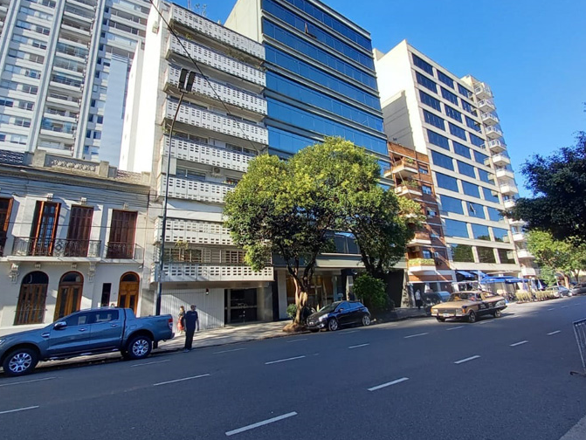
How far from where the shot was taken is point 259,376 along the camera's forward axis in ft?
23.8

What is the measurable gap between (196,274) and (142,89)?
1699cm

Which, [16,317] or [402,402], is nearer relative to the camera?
[402,402]

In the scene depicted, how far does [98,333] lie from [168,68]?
58.7 feet

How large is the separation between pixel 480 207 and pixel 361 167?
33.0 meters

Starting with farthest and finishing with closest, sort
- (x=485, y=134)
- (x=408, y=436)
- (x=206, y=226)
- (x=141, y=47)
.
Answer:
(x=485, y=134) → (x=141, y=47) → (x=206, y=226) → (x=408, y=436)

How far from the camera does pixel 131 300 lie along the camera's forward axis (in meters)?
18.0

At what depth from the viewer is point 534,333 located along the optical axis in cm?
1190

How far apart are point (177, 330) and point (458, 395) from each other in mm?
16261

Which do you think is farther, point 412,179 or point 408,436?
point 412,179

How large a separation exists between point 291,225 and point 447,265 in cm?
2649

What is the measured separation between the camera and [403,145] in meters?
41.1

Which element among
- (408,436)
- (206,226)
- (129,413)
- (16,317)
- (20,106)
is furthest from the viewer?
(20,106)

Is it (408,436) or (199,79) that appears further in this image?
(199,79)

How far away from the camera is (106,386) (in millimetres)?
7200

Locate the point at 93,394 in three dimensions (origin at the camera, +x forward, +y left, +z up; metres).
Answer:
(6.56, 3.95, -3.44)

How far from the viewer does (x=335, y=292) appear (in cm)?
2757

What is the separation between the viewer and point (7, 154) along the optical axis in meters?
16.6

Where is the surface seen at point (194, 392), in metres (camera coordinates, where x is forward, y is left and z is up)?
(6.26, 1.86, -3.26)

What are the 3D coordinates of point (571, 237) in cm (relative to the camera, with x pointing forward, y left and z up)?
(1272, -1100, -69)

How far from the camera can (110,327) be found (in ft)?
35.9

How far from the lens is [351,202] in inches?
677

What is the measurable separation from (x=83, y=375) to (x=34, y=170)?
41.7 feet
